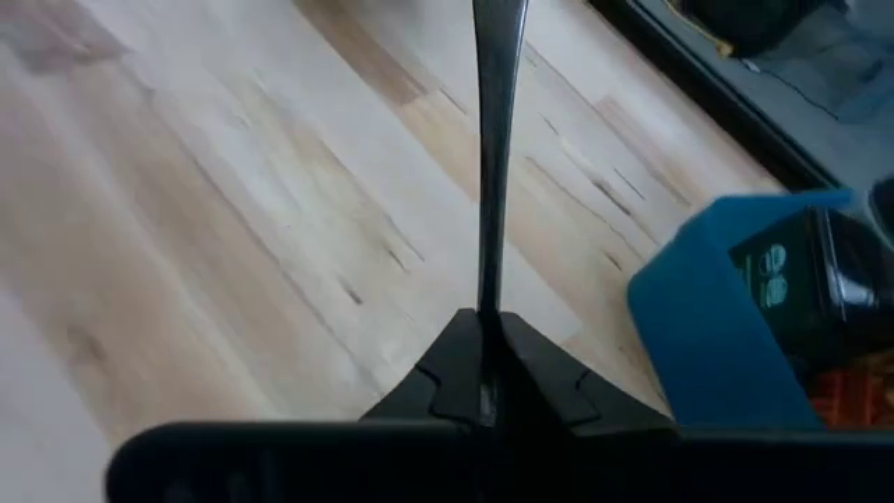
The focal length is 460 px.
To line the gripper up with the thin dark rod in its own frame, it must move 6 centimetres up.
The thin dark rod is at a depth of 11 centimetres.
